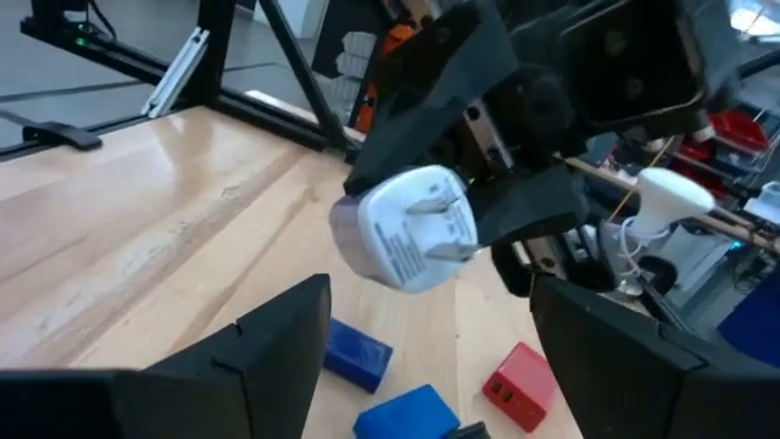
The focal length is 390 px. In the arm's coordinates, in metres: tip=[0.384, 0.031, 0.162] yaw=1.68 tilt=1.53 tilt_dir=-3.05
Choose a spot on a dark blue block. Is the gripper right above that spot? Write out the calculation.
Dark blue block: pixel (358, 354)
Going straight down, the gripper lands at: (429, 290)
Offset right in the image ≈ 0.014 m (as if seen from straight overhead; perspective puts the point's pixel left of the landing spot)
Offset up in the image ≈ 0.119 m (as if seen from straight overhead; perspective puts the point's pixel below the landing spot)
Image right, in the arm's axes = (cos(yaw), sin(yaw)) = (cos(1.68), sin(1.68)) = (-0.109, 0.994)
Image up, in the arm's axes = (-sin(yaw), cos(yaw)) = (-0.994, -0.109)
Move = offset right · image right + offset up · image up = 0.014 · (-0.109, 0.994) + 0.119 · (-0.994, -0.109) = (-0.120, 0.001) m
New position = tip + move = (0.384, 0.031) + (-0.120, 0.001) = (0.264, 0.032) m
Length of the move = √((-0.120)² + 0.001²) = 0.120 m
Lined up (within 0.02 m)? 0.120 ≥ 0.02, so no
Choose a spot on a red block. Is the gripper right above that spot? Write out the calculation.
Red block: pixel (518, 389)
Going straight down, the gripper lands at: (429, 290)
Offset right in the image ≈ 0.133 m
Offset up in the image ≈ 0.120 m (as if seen from straight overhead; perspective puts the point's pixel below the landing spot)
Image right, in the arm's axes = (cos(yaw), sin(yaw)) = (cos(1.68), sin(1.68)) = (-0.109, 0.994)
Image up, in the arm's axes = (-sin(yaw), cos(yaw)) = (-0.994, -0.109)
Move = offset right · image right + offset up · image up = 0.133 · (-0.109, 0.994) + 0.120 · (-0.994, -0.109) = (-0.134, 0.119) m
New position = tip + move = (0.384, 0.031) + (-0.134, 0.119) = (0.250, 0.150) m
Length of the move = √((-0.134)² + 0.119²) = 0.179 m
Lined up (within 0.02 m)? 0.179 ≥ 0.02, so no
